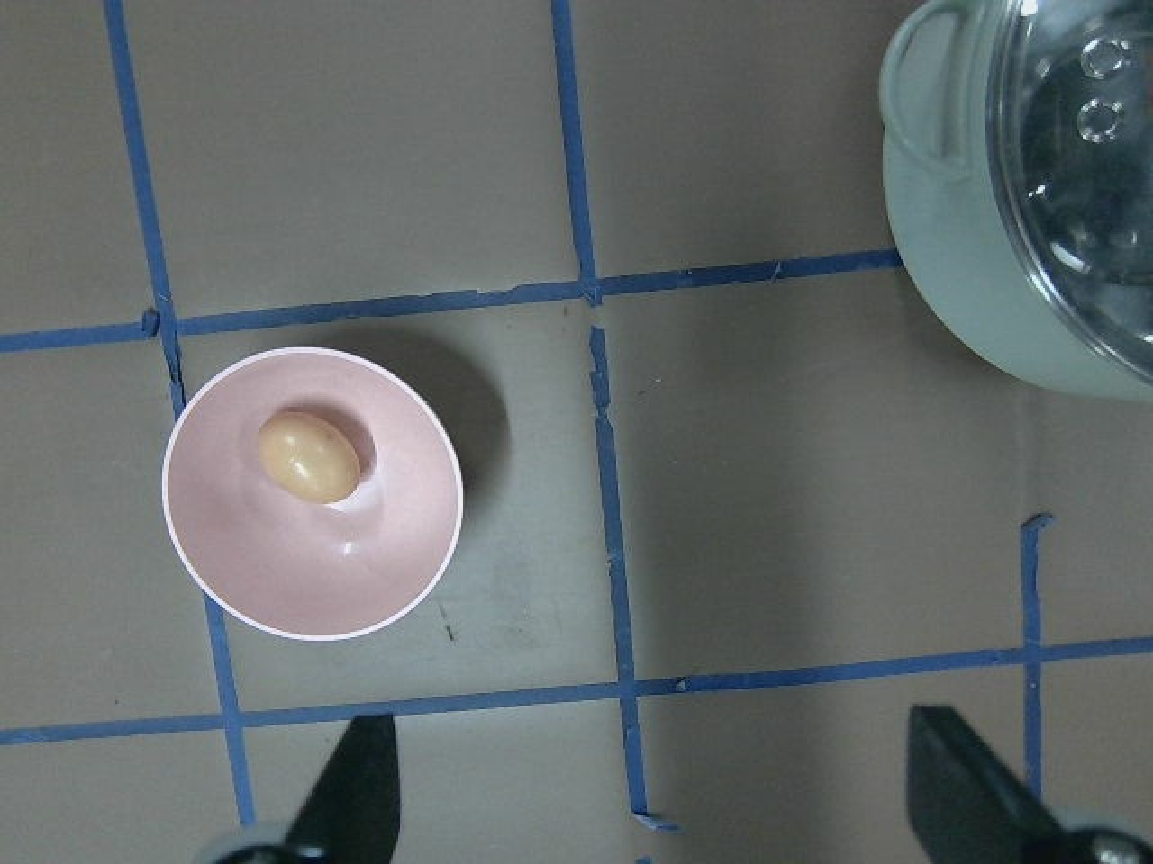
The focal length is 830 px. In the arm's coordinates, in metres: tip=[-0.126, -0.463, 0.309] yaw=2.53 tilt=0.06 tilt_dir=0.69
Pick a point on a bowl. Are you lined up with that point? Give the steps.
Bowl: pixel (301, 567)
Where the gripper would land: (612, 447)
Gap right in the picture ≈ -0.167 m
Gap up in the picture ≈ -0.058 m
Picture right, in the arm's axes = (cos(yaw), sin(yaw)) = (cos(2.53), sin(2.53)) = (-0.819, 0.574)
Picture up, in the arm's axes = (-sin(yaw), cos(yaw)) = (-0.574, -0.819)
Move = gap right × picture right + gap up × picture up = -0.167 × (-0.819, 0.574) + (-0.058) × (-0.574, -0.819) = (0.170, -0.048) m
Target = tip + move = (-0.126, -0.463) + (0.170, -0.048) = (0.044, -0.511) m
Distance to move = √(0.170² + (-0.048)²) = 0.177 m
Lined up (within 0.02 m)? 0.177 ≥ 0.02, so no
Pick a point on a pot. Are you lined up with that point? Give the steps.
Pot: pixel (1015, 99)
Where the gripper would land: (612, 447)
Gap right in the picture ≈ 0.155 m
Gap up in the picture ≈ 0.159 m
Picture right, in the arm's axes = (cos(yaw), sin(yaw)) = (cos(2.53), sin(2.53)) = (-0.819, 0.574)
Picture up, in the arm's axes = (-sin(yaw), cos(yaw)) = (-0.574, -0.819)
Move = gap right × picture right + gap up × picture up = 0.155 × (-0.819, 0.574) + 0.159 × (-0.574, -0.819) = (-0.218, -0.041) m
Target = tip + move = (-0.126, -0.463) + (-0.218, -0.041) = (-0.344, -0.504) m
Distance to move = √((-0.218)² + (-0.041)²) = 0.222 m
Lined up (within 0.02 m)? 0.222 ≥ 0.02, so no
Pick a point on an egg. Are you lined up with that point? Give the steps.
Egg: pixel (310, 459)
Where the gripper would land: (612, 447)
Gap right in the picture ≈ -0.160 m
Gap up in the picture ≈ 0.000 m
Picture right, in the arm's axes = (cos(yaw), sin(yaw)) = (cos(2.53), sin(2.53)) = (-0.819, 0.574)
Picture up, in the arm's axes = (-sin(yaw), cos(yaw)) = (-0.574, -0.819)
Move = gap right × picture right + gap up × picture up = -0.160 × (-0.819, 0.574) + 0.000 × (-0.574, -0.819) = (0.131, -0.092) m
Target = tip + move = (-0.126, -0.463) + (0.131, -0.092) = (0.005, -0.555) m
Distance to move = √(0.131² + (-0.092)²) = 0.160 m
Lined up (within 0.02 m)? 0.160 ≥ 0.02, so no
